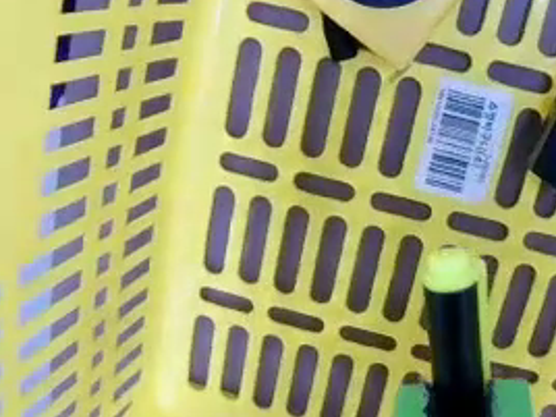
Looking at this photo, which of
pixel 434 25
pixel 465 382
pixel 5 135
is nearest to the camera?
pixel 465 382

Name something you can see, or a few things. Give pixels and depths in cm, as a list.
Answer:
- pen (463, 403): 13.5 cm

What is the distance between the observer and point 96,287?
0.774 ft

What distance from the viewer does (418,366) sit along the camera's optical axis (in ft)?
0.90

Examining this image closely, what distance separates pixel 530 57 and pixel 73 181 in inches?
5.75

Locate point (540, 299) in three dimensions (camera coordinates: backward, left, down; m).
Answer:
(-0.255, -0.093, 0.033)

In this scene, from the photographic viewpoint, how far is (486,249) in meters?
0.25

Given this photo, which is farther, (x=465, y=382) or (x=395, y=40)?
(x=395, y=40)

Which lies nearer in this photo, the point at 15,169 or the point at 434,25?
the point at 15,169

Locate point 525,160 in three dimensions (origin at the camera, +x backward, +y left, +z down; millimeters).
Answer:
(-242, -83, -16)

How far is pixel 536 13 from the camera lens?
22.5cm

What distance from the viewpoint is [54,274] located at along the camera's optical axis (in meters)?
0.21

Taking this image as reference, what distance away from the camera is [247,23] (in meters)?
0.25

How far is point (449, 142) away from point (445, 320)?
0.12m

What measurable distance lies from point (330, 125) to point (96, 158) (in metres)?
0.08

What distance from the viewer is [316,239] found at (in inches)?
10.57

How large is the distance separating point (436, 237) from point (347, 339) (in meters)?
0.05

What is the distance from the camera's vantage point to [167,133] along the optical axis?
0.838 ft
